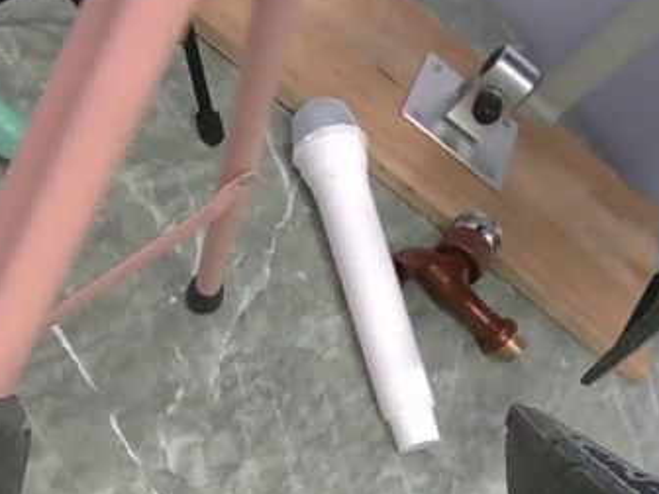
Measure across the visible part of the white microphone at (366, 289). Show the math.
True span ≈ 22.8 cm
Edges: (317, 101), (408, 450)
Span in pixels = √((408 − 317)² + (450 − 101)²) = 361 px
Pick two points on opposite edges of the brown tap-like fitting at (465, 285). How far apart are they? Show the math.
True span ≈ 9.3 cm
Edges: (439, 237), (506, 359)
Span in pixels = √((506 − 439)² + (359 − 237)²) = 139 px
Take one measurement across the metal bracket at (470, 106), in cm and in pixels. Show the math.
True span ≈ 8.4 cm
Edges: (412, 87), (514, 121)
Span in pixels = √((514 − 412)² + (121 − 87)²) = 108 px
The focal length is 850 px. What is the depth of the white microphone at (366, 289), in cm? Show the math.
Depth = focal length × true span / span in pixels = 850 × 22.8 / 361 = 53.7 cm
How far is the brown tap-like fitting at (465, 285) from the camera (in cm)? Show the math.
Depth = focal length × true span / span in pixels = 850 × 9.3 / 139 = 56.9 cm
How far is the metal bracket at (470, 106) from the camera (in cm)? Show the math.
Depth = focal length × true span / span in pixels = 850 × 8.4 / 108 = 66.1 cm
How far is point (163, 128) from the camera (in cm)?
52.2
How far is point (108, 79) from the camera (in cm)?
17.0
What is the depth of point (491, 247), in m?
0.583
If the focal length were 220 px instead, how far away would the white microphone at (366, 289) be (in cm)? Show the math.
Depth = focal length × true span / span in pixels = 220 × 22.8 / 361 = 13.9 cm
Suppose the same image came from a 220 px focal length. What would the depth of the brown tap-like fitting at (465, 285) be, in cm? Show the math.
Depth = focal length × true span / span in pixels = 220 × 9.3 / 139 = 14.7 cm
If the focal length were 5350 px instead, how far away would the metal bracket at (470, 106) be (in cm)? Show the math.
Depth = focal length × true span / span in pixels = 5350 × 8.4 / 108 = 416.1 cm
